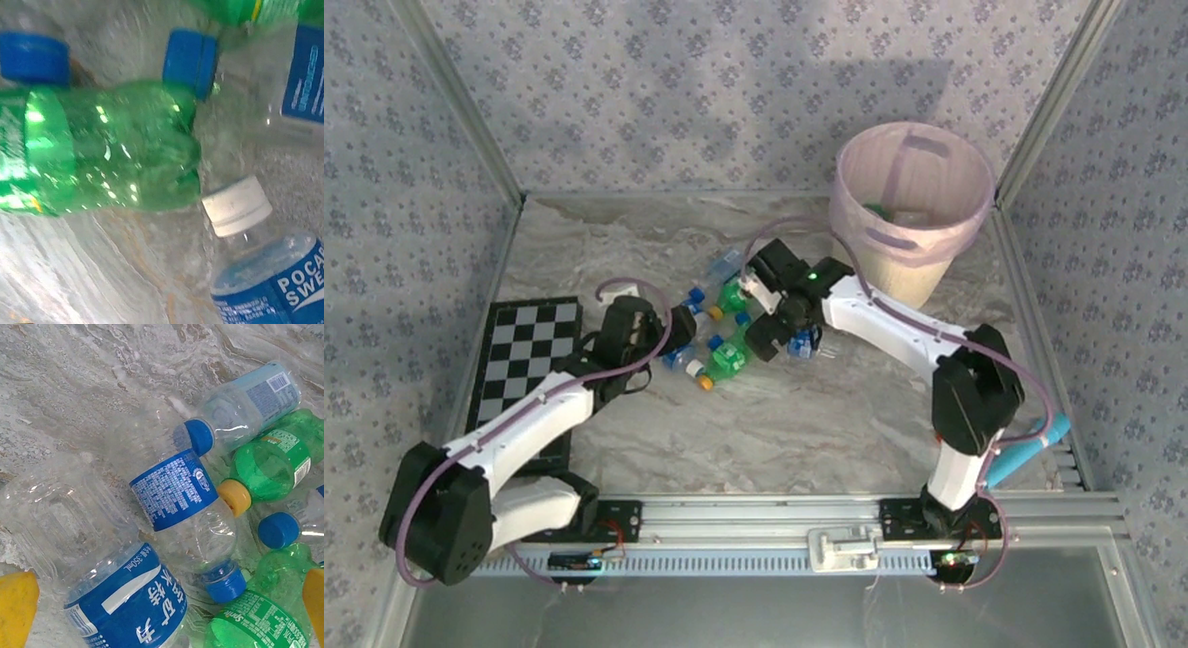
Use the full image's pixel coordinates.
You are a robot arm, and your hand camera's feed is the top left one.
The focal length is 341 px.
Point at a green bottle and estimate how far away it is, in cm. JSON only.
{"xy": [67, 148], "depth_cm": 13.6}
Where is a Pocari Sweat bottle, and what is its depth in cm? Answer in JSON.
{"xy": [285, 305], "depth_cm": 14.7}
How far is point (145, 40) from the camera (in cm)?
18.9
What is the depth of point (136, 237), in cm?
19.9
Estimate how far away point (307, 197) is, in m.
0.207
